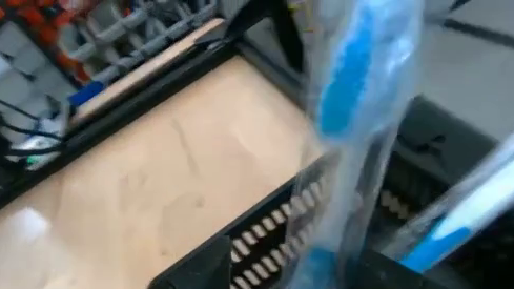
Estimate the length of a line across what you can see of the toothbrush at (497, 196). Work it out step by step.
Actual size ≈ 1.2 cm
Opposite edges: (485, 182), (506, 208)
Size in pixels = √((506 - 485)² + (208 - 182)²) = 33 px
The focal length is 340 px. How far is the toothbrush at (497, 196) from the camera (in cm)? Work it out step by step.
Depth = focal length × actual size / size in pixels = 340 × 1.2 / 33 = 12.4 cm
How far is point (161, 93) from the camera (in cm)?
46.5
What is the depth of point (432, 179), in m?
0.158
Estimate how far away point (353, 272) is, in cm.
8.9
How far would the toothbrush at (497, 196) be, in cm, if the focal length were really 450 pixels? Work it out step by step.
Depth = focal length × actual size / size in pixels = 450 × 1.2 / 33 = 16.4 cm
